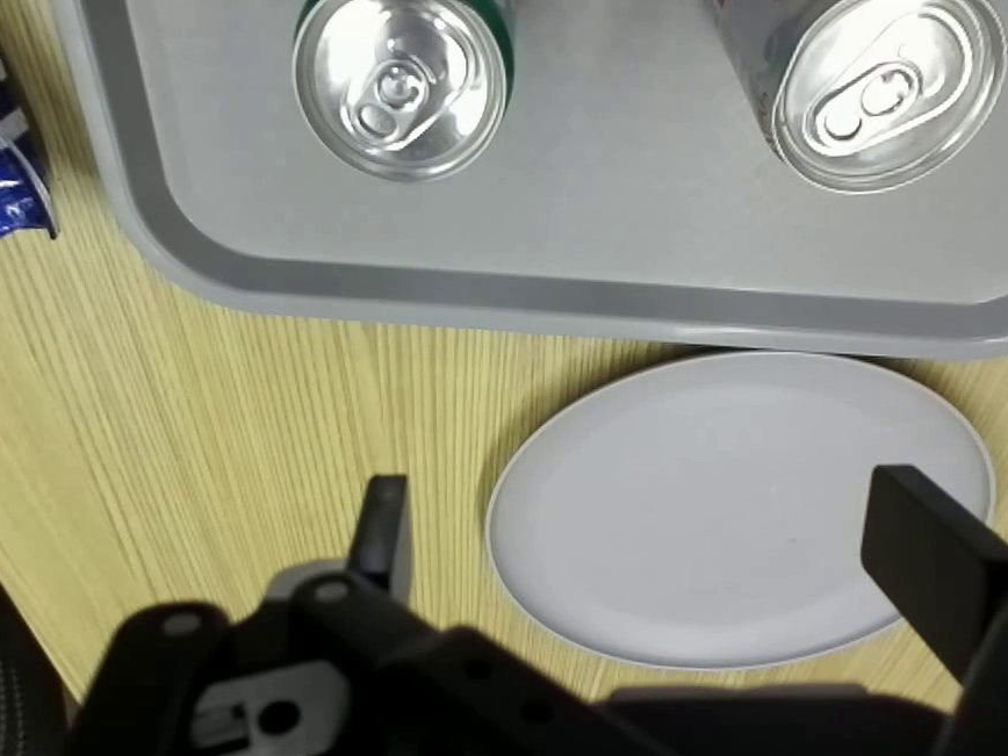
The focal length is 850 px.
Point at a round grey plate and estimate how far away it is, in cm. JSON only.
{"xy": [675, 515], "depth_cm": 47.2}
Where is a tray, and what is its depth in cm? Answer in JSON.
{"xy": [628, 224], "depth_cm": 35.3}
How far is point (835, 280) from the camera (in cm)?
36.6
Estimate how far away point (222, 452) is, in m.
0.464
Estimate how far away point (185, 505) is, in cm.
49.7
